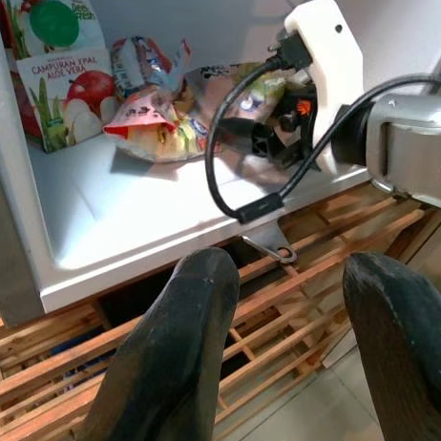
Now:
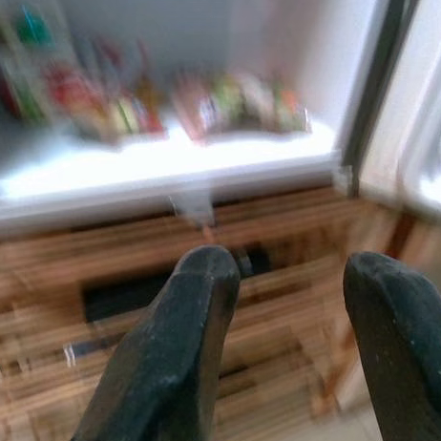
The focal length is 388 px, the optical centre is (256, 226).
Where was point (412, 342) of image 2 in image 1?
on the gripper
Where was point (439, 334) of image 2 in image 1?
on the gripper
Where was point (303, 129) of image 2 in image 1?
hidden
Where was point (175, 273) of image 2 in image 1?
on the gripper
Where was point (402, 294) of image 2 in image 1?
on the gripper
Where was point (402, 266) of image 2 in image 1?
on the gripper
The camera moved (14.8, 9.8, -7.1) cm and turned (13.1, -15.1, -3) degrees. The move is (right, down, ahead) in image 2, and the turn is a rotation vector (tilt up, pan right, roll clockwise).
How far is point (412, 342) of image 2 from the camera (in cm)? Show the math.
In image 1: it moves with the camera, so can't triangulate
Depth: about 6.3 cm
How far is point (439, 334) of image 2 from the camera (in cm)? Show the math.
In image 1: it moves with the camera, so can't triangulate
Depth: about 6.2 cm
